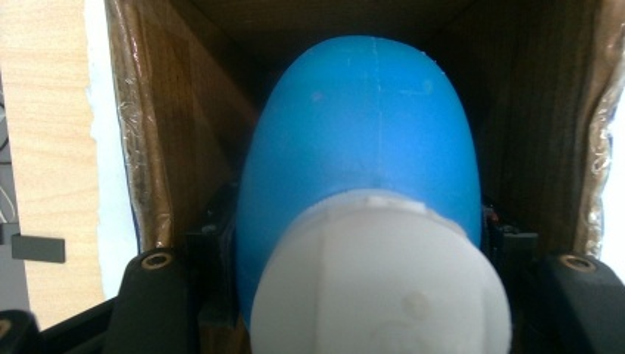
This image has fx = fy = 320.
Prompt: How far are the spot at <582, 124> and the spot at <478, 36> from each other (cm)?
Response: 4 centimeters

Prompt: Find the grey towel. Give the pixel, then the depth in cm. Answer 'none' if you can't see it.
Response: none

Prompt: Depth reading at the spot at <78, 117> (cm)?
Response: 24 centimeters

